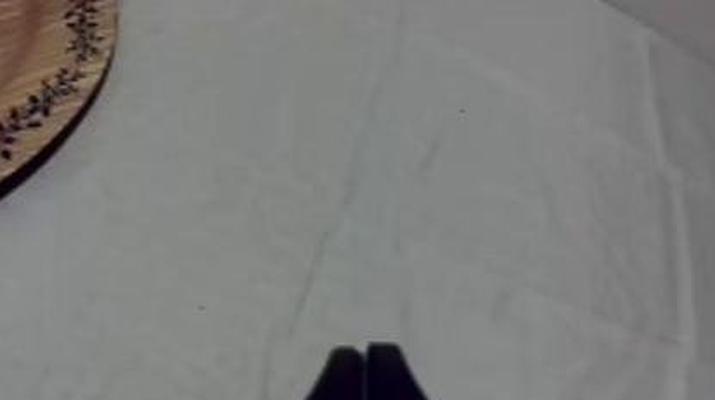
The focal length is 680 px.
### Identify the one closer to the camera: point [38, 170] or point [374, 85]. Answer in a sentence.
Point [38, 170] sits closer.

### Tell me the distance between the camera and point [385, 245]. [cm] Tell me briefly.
About 33.1 centimeters from the camera.

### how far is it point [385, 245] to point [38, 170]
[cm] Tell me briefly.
About 17.2 centimeters apart.

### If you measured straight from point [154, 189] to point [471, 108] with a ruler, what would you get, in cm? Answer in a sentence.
I get 20.8 centimeters.

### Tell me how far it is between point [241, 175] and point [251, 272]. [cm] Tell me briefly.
Around 5.5 centimeters.

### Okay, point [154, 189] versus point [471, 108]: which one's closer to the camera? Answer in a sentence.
Point [154, 189] is closer to the camera.

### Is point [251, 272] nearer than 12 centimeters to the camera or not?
nope

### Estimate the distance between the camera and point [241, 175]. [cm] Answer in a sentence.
I'd say 32.8 centimeters.

